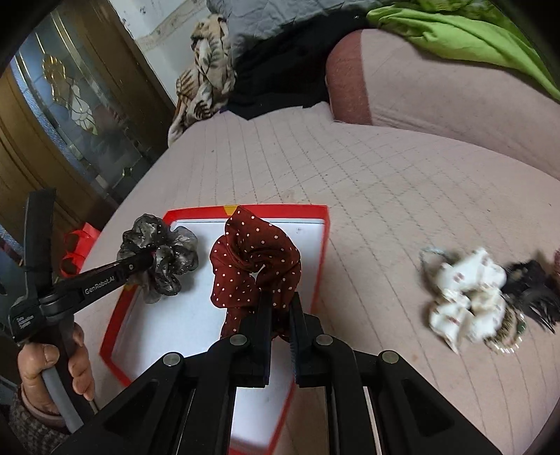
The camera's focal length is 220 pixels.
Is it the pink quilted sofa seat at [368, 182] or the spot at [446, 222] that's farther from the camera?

the pink quilted sofa seat at [368, 182]

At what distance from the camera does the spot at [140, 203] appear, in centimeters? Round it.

47 cm

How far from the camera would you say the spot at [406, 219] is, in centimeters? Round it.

21 cm

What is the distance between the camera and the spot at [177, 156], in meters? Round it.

0.53 m

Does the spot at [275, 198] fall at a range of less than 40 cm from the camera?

yes

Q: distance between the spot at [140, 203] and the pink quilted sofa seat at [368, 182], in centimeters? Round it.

51 cm

